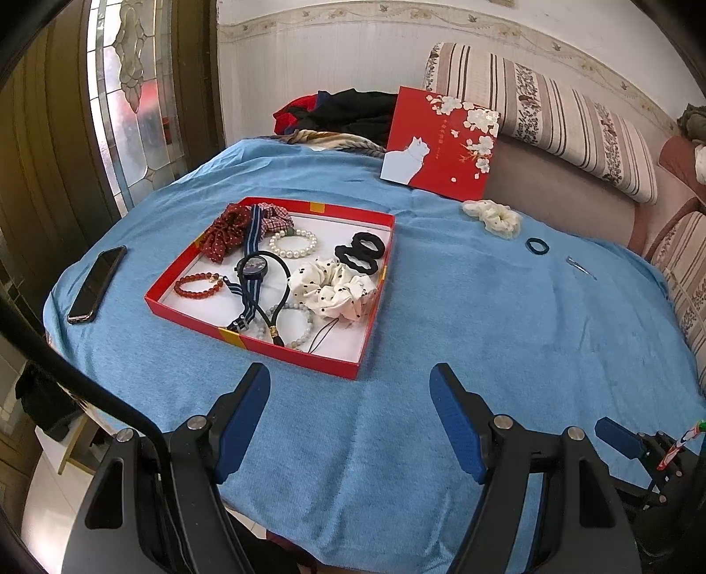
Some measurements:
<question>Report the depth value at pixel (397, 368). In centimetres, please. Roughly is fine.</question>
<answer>25 centimetres</answer>
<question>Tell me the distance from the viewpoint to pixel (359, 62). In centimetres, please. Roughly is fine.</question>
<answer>69 centimetres</answer>
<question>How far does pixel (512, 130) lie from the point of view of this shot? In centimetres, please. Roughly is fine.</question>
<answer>47 centimetres</answer>
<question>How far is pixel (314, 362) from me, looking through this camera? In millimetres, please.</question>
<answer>235 millimetres</answer>
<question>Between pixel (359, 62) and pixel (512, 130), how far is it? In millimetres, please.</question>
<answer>595 millimetres</answer>
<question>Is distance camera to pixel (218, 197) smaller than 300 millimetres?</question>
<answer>nope</answer>
